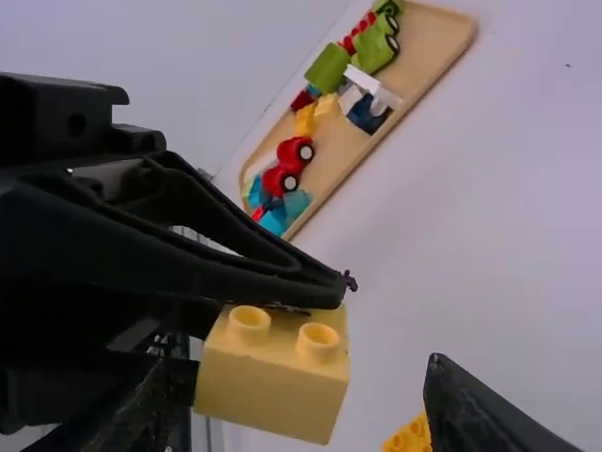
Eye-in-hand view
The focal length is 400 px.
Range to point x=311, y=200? about 50 cm
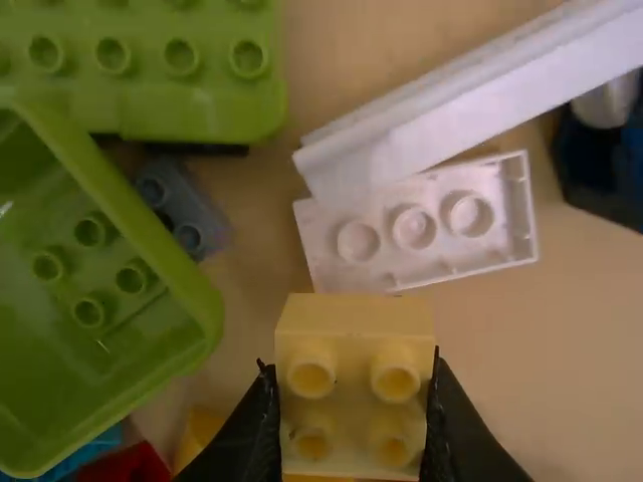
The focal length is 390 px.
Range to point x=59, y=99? about 9 cm
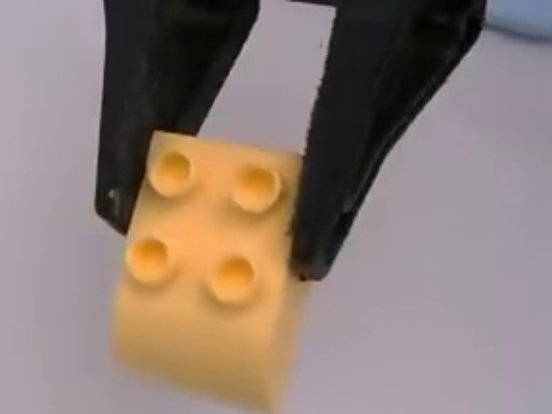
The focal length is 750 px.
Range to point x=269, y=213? about 13 cm
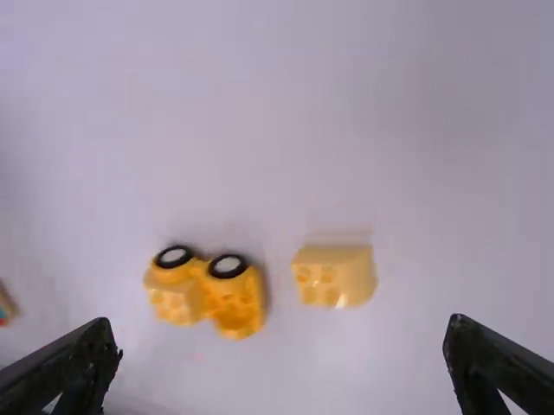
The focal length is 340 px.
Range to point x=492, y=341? about 7 cm
